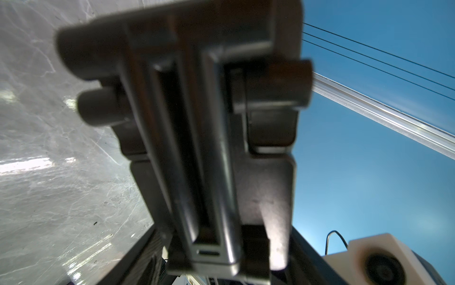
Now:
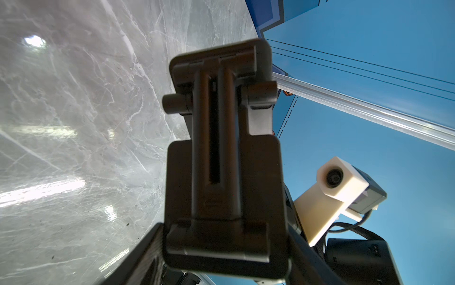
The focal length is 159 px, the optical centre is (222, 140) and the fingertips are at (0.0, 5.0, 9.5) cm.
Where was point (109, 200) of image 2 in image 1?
[64, 200]
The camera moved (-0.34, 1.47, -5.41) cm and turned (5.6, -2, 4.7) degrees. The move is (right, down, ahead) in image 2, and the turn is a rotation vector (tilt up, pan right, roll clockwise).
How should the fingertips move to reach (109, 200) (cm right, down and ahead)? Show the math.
Match in image 1: (64, 200)
Lens distortion: small
Corrected for the turn = (64, 200) rotated by (-5.6, 2, -4.7) degrees = (74, 229)
Shift in x = 74 - 109 = -35 px
Pixels from centre = 74 - 222 = -148 px
Depth = (focal length · move right - pixels from centre · move ahead) / shift = (159 · (-0.34) - (-148) · (-5.41)) / (-35) = (-54.06 - 800.68) / (-35) = -854.74 / (-35) = 24.4 cm
Right of the camera ≈ -17.2 cm
Down from the camera ≈ 8.7 cm
Offset = (right, down, depth) - fingertips = (-17.2, 8.7, 24.4) - (0.0, 5.0, 9.5) = (-17.2, 3.7, 14.9) cm
Would closing now pinch that exact spot? no
